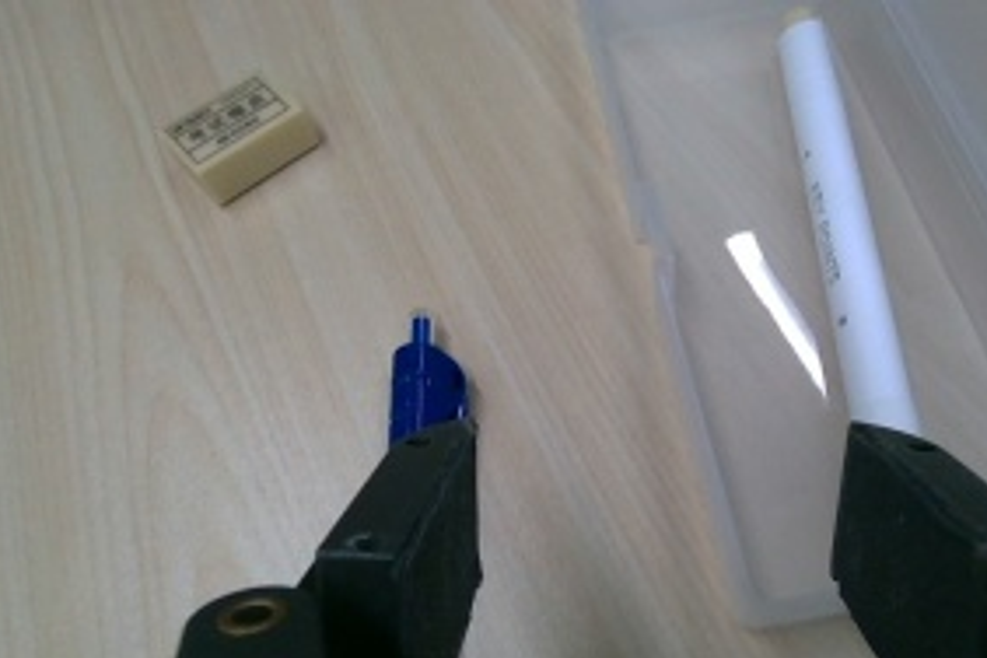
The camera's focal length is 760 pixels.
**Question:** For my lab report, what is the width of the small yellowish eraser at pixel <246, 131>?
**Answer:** about 0.032 m

